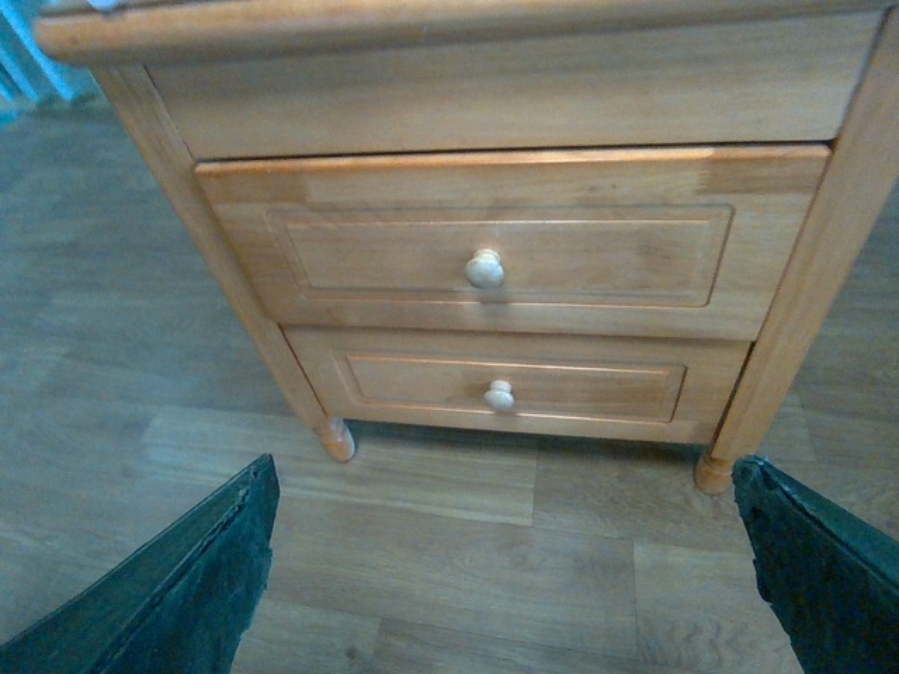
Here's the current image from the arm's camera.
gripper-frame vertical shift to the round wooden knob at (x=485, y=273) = 0.072 m down
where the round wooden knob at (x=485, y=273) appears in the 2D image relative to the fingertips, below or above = above
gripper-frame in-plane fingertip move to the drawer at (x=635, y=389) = 0.145 m to the right; 0.196 m down
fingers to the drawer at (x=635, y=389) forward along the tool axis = 0.309 m
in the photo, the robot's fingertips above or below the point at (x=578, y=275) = below
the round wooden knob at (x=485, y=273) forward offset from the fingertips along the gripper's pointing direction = 0.260 m
